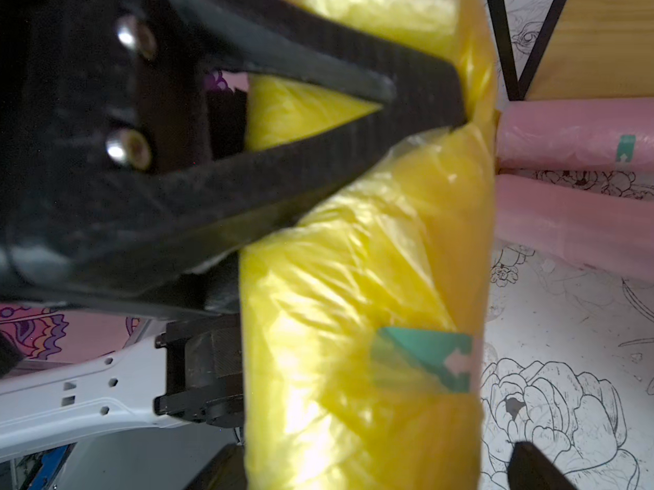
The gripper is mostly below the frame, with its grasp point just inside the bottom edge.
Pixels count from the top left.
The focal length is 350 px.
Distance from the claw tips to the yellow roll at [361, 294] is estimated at 2.0 in.
